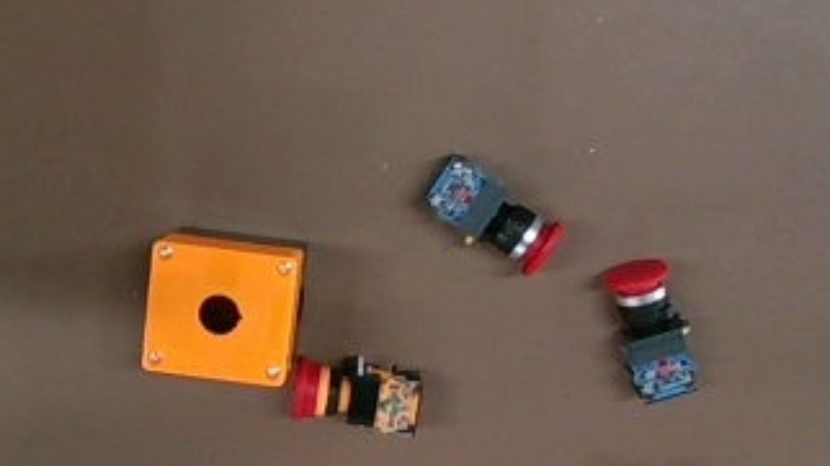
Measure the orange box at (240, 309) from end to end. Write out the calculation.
True size ~ 8.1 cm
Endpoints: (147, 298), (298, 317)
Size in pixels = sqrt((298 - 147)**2 + (317 - 298)**2) = 152 px
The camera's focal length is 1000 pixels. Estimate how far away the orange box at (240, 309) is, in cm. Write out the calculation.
Depth = focal length * true size / size in pixels = 1000 * 8.1 / 152 = 53.3 cm
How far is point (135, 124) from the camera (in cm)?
58.1
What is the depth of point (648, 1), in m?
0.569
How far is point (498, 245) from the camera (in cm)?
56.7
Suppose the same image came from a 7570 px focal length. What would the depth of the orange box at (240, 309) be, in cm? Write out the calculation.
Depth = focal length * true size / size in pixels = 7570 * 8.1 / 152 = 403.4 cm
